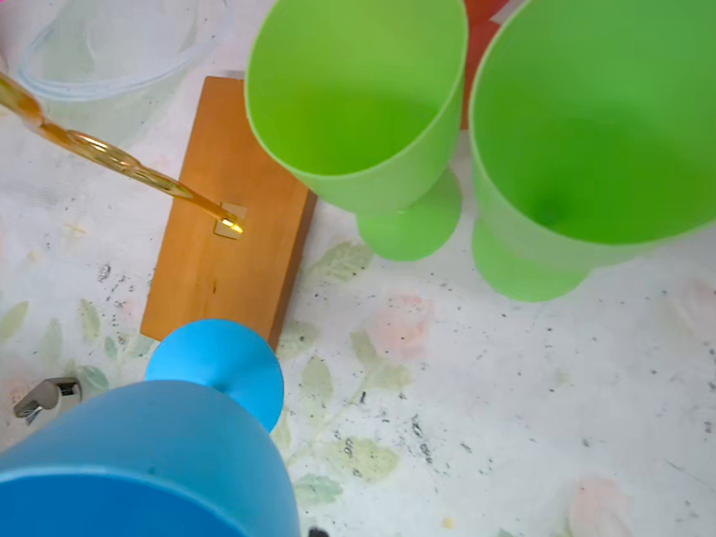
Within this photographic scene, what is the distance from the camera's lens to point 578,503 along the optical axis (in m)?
0.264

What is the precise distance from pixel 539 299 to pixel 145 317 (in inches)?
11.87

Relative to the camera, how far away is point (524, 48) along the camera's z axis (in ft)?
0.527

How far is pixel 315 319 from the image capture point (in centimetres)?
32.1

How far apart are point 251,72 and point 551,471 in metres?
0.272

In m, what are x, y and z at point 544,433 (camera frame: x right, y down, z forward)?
(0.116, 0.100, 0.275)

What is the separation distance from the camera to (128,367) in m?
0.355

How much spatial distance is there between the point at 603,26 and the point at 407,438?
9.17 inches

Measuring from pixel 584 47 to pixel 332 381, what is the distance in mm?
230

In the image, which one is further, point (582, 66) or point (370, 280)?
point (370, 280)

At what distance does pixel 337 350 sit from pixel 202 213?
0.152 metres

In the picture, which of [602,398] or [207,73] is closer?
[602,398]

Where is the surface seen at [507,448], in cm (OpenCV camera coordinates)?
(9.5, 11.1, 27.8)

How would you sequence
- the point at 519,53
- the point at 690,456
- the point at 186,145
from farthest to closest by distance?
the point at 186,145, the point at 690,456, the point at 519,53

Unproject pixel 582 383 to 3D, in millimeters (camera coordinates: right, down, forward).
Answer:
(137, 69, 276)

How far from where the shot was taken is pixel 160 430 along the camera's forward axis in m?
0.080

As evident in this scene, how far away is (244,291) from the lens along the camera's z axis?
12.42 inches

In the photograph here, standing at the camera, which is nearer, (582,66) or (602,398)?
(582,66)

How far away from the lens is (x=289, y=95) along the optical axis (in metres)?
0.193

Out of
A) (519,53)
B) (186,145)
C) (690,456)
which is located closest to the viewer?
(519,53)

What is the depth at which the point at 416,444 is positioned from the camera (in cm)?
29.0

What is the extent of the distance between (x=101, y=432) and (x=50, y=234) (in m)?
0.428

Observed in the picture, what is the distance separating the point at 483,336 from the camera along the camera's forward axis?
0.961 ft
